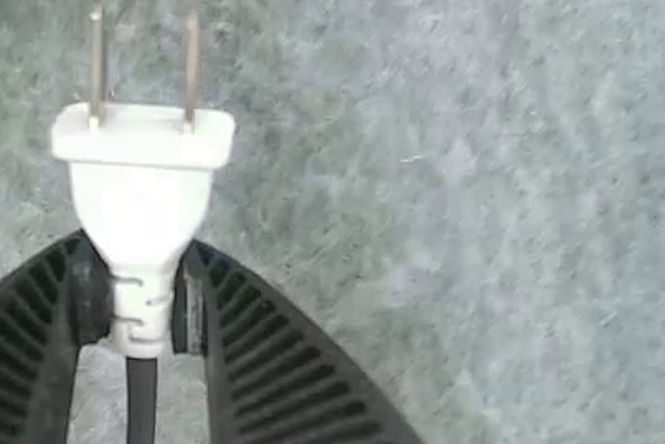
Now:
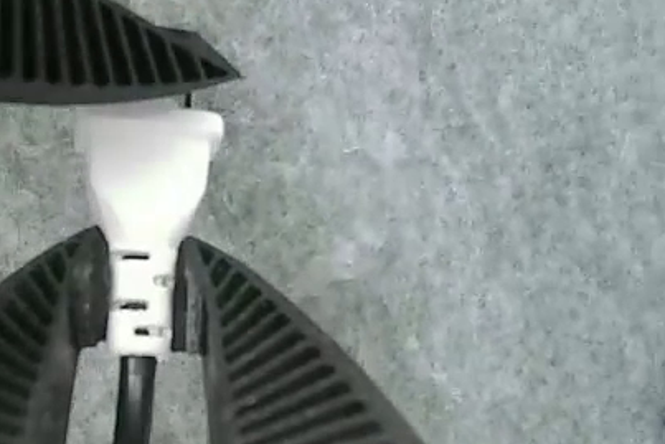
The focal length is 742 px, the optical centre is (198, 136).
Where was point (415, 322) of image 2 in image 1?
[469, 352]
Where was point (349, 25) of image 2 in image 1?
[419, 11]
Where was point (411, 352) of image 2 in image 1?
[463, 385]
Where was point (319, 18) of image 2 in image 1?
[383, 3]
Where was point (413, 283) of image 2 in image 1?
[471, 309]
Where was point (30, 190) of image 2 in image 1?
[35, 203]
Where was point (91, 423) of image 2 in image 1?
out of view
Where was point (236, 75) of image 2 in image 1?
moved
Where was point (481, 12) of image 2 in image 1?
out of view
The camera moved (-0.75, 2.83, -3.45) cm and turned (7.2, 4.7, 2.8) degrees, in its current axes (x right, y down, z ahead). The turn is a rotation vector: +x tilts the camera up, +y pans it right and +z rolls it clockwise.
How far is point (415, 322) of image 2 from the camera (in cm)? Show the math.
In image 1: (469, 352)
Lens distortion: small
Corrected for the turn = (469, 352) rotated by (-7.2, -4.7, -2.8) degrees = (425, 437)
Disparity in y = 437 - 322 = 115 px
Pixels from centre = 437 - 136 = 301 px
Depth = (focal length * move down - pixels from centre * move ahead) / disparity = (742 * 2.83 - 301 * (-3.45)) / 115 = (2099.86 - (-1038.45)) / 115 = 3138.31 / 115 = 27.3 cm
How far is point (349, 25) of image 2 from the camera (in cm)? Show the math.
In image 1: (419, 11)
Lens distortion: small
Corrected for the turn = (419, 11) rotated by (-7.2, -4.7, -2.8) degrees = (348, 98)
Disparity in y = 98 - 25 = 73 px
Pixels from centre = 98 - 136 = -38 px
Depth = (focal length * move down - pixels from centre * move ahead) / disparity = (742 * 2.83 - (-38) * (-3.45)) / 73 = (2099.86 - 131.1) / 73 = 1968.76 / 73 = 27.0 cm
